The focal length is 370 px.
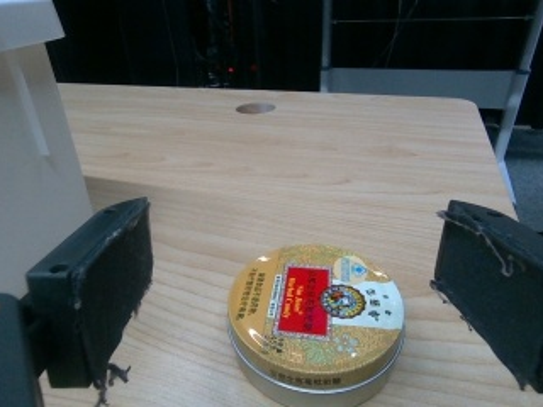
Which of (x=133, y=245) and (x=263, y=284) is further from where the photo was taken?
(x=263, y=284)

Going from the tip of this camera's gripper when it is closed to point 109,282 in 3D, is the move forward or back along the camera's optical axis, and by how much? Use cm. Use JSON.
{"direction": "back", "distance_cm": 3.8}

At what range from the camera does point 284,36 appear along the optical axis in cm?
180.6

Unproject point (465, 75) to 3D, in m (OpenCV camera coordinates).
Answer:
(0.703, -0.465, 1.357)

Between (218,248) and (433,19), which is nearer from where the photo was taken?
(218,248)

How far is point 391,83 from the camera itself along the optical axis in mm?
1430

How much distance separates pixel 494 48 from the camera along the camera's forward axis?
62.08 inches

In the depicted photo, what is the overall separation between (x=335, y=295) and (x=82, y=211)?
0.529 ft

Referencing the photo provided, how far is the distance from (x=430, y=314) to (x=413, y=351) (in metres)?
0.025

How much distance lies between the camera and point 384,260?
20.8cm

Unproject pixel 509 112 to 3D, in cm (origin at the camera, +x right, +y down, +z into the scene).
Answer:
(86.3, -32.9, 136.2)

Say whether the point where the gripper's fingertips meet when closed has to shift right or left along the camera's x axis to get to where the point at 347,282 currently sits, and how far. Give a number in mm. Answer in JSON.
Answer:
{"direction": "right", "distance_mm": 28}

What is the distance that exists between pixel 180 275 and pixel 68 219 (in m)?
0.075

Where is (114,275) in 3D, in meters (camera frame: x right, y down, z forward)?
(-0.034, 0.015, 0.077)

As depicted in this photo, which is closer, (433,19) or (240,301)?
(240,301)

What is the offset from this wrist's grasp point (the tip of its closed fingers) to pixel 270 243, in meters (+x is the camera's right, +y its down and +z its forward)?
(-0.005, 0.018, 0.111)

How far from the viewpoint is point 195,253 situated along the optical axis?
0.218 meters

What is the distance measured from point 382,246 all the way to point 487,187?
0.379 feet

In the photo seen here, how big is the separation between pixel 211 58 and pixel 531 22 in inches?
52.54

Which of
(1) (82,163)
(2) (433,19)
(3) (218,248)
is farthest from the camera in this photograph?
(2) (433,19)

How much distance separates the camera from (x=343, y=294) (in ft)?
0.501

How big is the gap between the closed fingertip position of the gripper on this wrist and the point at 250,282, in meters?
0.057

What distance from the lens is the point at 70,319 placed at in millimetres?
64

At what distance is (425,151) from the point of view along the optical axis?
331 mm

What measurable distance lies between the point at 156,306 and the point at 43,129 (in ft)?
0.354

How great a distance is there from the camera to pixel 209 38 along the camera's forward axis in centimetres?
181.2

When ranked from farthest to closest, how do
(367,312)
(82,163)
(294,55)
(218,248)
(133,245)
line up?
(294,55), (82,163), (218,248), (367,312), (133,245)
